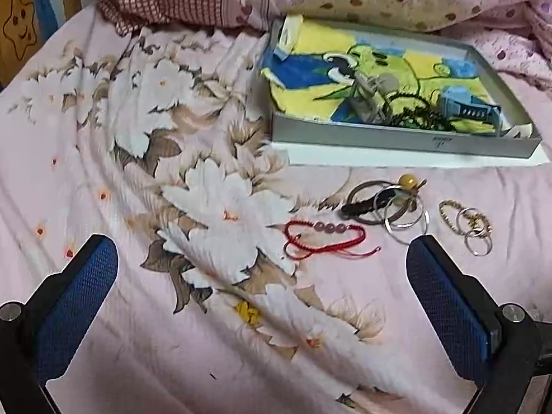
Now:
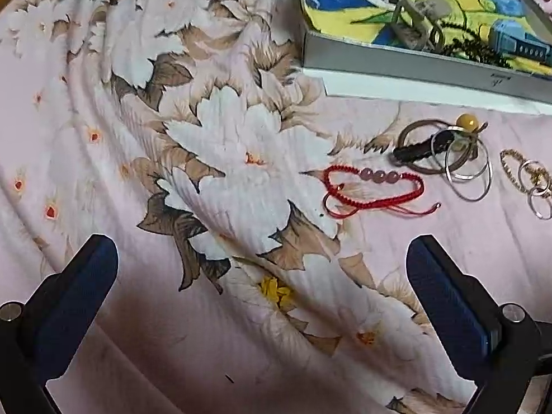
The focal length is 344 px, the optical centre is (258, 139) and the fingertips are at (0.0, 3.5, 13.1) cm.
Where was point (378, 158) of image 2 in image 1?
[330, 213]
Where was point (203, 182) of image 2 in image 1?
[191, 232]
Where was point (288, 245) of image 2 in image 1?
[254, 277]
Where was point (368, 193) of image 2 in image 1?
[319, 241]
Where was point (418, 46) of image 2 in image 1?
[370, 118]
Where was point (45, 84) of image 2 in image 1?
[60, 150]
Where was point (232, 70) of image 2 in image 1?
[213, 144]
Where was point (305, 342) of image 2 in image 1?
[269, 348]
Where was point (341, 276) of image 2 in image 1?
[294, 299]
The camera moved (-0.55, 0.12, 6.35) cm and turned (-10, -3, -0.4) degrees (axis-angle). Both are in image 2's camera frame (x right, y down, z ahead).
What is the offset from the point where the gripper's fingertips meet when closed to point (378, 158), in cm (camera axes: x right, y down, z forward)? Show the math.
In image 1: (330, 213)
Lens distortion: too large to triangulate
Depth ≈ 22.0 cm
Right of the camera ≈ 8.1 cm
Down from the camera ≈ 1.2 cm
Offset = (right, down, depth) - fingertips = (8.1, 1.2, 22.0) - (0.0, 3.5, 13.1) = (8.1, -2.3, 8.9) cm
Between the fingers? no
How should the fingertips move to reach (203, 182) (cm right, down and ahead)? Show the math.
In image 1: (191, 232)
Lens distortion: too large to triangulate
Depth ≈ 17.8 cm
Right of the camera = (x - centre x) × depth / focal length = (203 - 258) × 17.8 / 344 = -2.8 cm
Down from the camera = (y - centre y) × depth / focal length = (182 - 139) × 17.8 / 344 = 2.2 cm
Offset = (right, down, depth) - fingertips = (-2.8, 2.2, 17.8) - (0.0, 3.5, 13.1) = (-2.8, -1.3, 4.7) cm
Between the fingers? no
